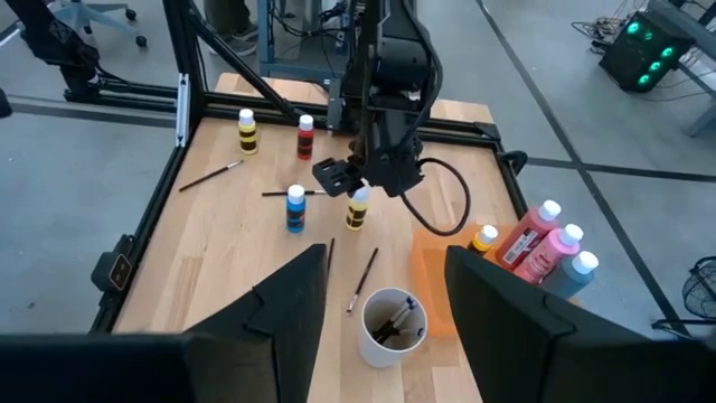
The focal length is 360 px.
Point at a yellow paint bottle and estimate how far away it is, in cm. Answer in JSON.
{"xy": [247, 124], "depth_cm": 72.7}
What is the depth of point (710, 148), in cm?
274.3
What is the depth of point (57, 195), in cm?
158.8
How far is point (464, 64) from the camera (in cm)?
302.6
